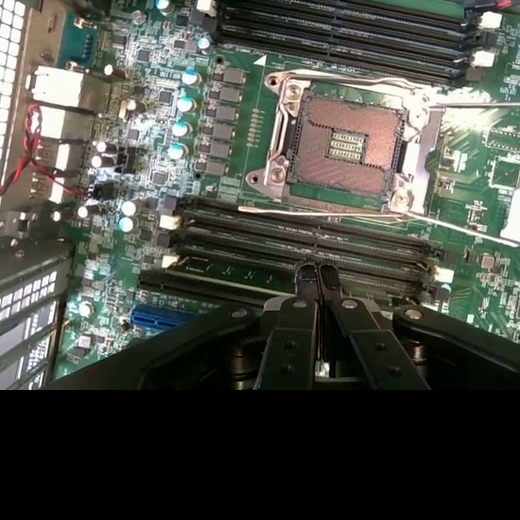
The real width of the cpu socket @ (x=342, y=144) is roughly 2 inches.
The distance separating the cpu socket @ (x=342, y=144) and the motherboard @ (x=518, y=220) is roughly 4 inches.
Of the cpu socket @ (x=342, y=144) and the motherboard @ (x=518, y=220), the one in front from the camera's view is the motherboard.
